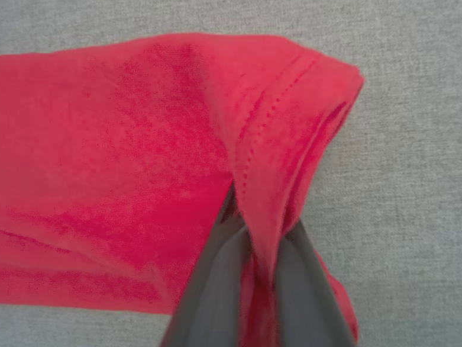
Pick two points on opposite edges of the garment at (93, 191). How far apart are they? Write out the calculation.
Physical span ≈ 13.7 cm
Endpoints: (73, 306), (120, 44)
Span in the image = √((120 − 73)² + (306 − 44)²) = 266 px
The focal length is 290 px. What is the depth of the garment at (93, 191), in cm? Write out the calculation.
Distance = focal length × physical span ÷ span in the image = 290 × 13.7 ÷ 266 = 14.9 cm
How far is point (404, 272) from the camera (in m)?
0.13
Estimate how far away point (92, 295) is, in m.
0.15
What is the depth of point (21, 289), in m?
0.15
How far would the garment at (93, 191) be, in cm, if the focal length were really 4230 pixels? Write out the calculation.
Distance = focal length × physical span ÷ span in the image = 4230 × 13.7 ÷ 266 = 217.9 cm
